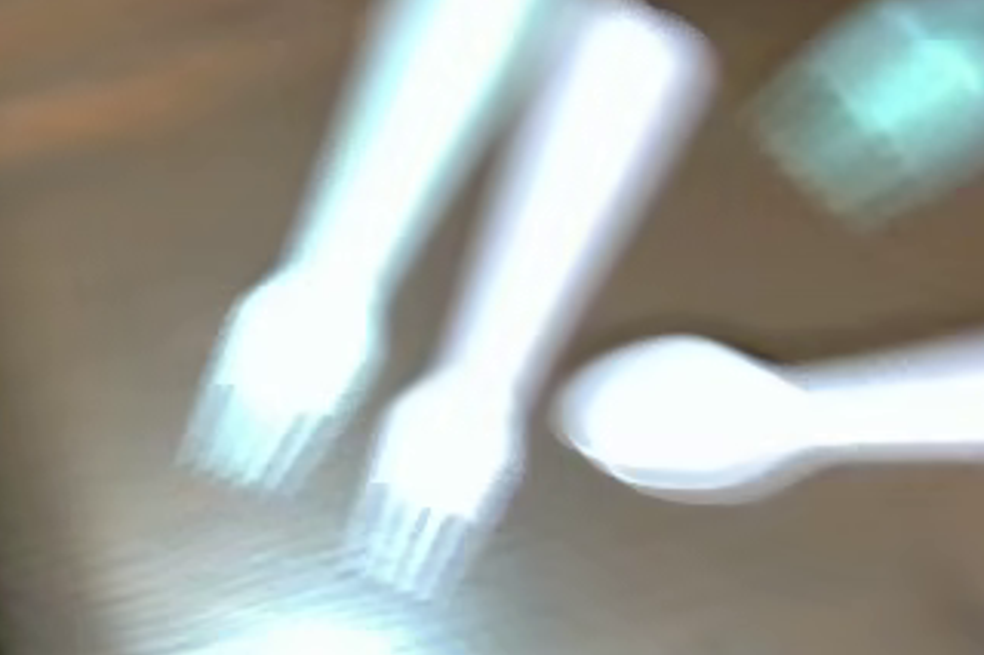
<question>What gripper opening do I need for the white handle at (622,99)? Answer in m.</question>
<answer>Something like 0.037 m.</answer>
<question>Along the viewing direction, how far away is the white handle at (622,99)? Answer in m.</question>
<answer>I'd say 0.247 m.</answer>
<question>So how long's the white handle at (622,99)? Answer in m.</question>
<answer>0.100 m or so.</answer>
